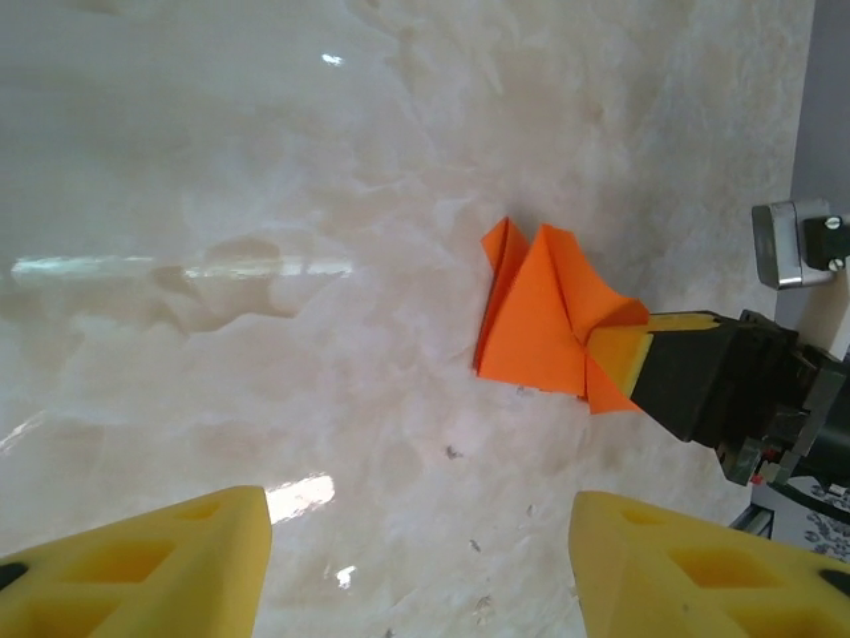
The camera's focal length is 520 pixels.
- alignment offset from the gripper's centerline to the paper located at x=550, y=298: 0.064 m right; 0.030 m down
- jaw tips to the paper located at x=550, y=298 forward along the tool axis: 0.168 m
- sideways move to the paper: 0.064 m right
